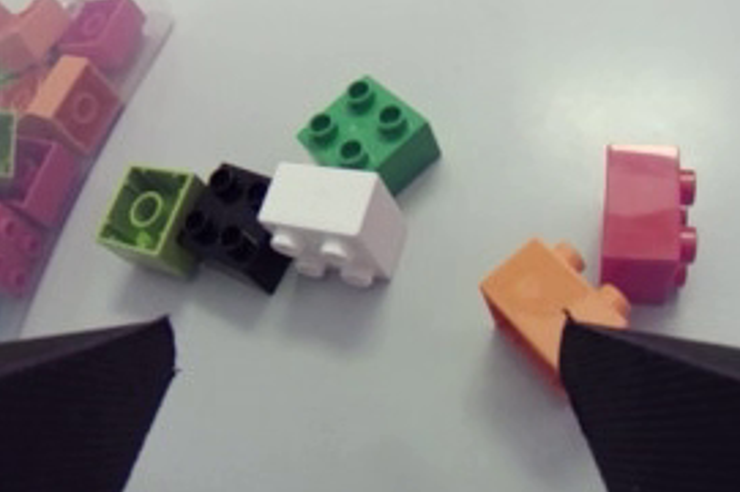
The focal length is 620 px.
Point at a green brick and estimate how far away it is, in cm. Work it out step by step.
Pixel: (370, 135)
Opposite edges: (334, 104), (412, 181)
Apparent span = sqrt((412 - 334)^2 + (181 - 104)^2) = 110 px
True span ≈ 3.5 cm
Depth = focal length * true span / apparent span = 620 * 3.5 / 110 = 19.7 cm
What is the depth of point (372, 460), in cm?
15.7
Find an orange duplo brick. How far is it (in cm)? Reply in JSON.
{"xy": [539, 291], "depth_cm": 13.6}
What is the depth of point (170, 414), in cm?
18.3
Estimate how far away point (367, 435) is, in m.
0.161
